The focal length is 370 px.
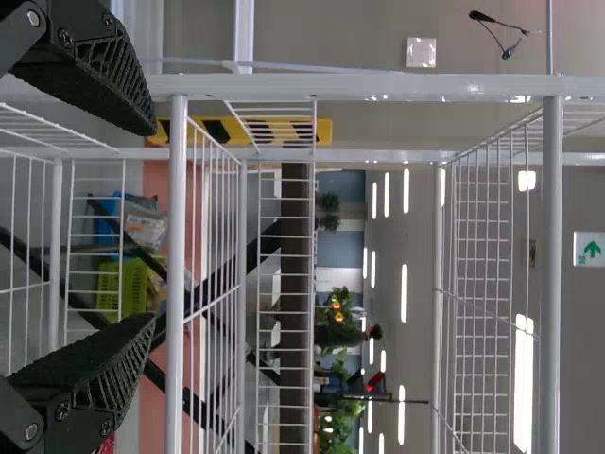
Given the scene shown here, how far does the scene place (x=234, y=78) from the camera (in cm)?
10.6

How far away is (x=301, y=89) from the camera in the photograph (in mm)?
106
